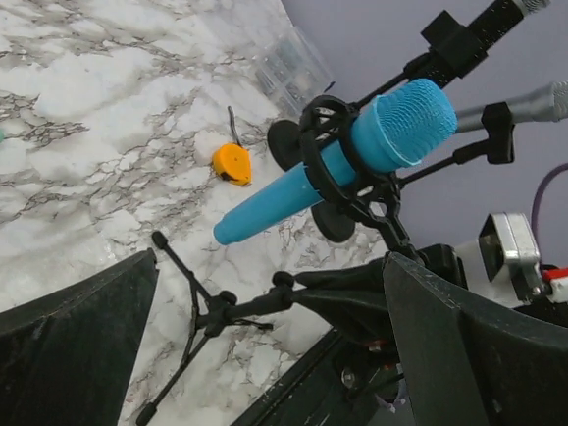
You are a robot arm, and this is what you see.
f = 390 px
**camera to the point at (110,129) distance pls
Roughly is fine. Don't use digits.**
Forty-six centimetres

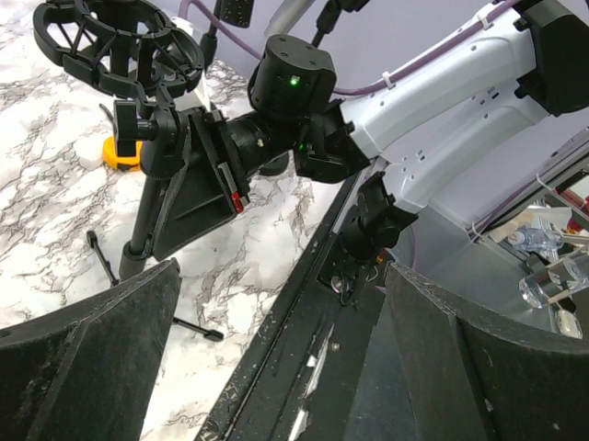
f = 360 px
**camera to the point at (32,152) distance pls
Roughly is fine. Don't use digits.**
Forty-six centimetres

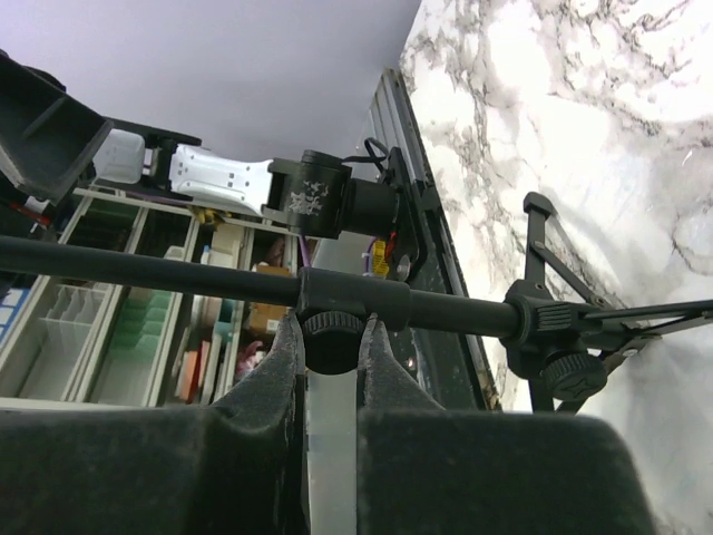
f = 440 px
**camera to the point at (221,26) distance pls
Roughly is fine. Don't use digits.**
Sixty-one centimetres

